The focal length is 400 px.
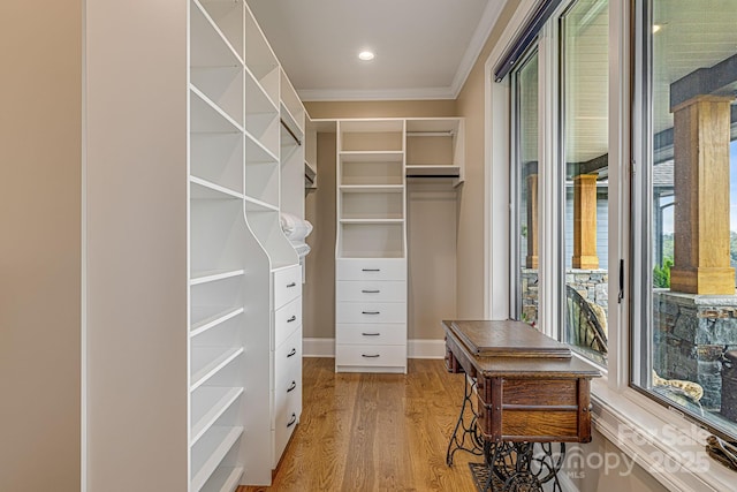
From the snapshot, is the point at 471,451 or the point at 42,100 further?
the point at 471,451

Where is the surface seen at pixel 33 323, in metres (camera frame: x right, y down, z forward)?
(-1.12, 0.26, 1.34)

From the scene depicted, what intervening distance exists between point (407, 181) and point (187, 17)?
291cm

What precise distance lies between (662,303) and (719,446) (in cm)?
43

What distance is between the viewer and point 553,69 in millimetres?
2090

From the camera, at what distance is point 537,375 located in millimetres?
1327

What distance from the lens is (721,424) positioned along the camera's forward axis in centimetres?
103

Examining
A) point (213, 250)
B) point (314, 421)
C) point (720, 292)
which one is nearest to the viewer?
point (720, 292)

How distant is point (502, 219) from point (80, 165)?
239 cm

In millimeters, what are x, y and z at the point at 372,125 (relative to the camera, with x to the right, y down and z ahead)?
(38, -1149, 3803)

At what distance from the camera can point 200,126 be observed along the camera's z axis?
70.1 inches

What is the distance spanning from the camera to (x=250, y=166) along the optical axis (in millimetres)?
2420

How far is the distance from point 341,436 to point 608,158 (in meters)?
2.01

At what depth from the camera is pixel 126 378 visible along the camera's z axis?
51.4 inches

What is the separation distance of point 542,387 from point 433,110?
10.7ft

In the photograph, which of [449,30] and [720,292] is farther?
[449,30]

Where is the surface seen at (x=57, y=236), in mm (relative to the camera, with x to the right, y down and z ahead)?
(-1042, -31, 1339)

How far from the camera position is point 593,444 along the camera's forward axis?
4.81ft

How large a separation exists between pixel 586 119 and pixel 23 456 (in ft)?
8.31

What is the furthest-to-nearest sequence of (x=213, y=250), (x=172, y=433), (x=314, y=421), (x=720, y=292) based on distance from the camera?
(x=314, y=421) → (x=213, y=250) → (x=172, y=433) → (x=720, y=292)

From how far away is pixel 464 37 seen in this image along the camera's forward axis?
297cm

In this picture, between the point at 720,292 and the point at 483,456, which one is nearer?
the point at 720,292

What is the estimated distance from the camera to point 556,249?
2.09 meters
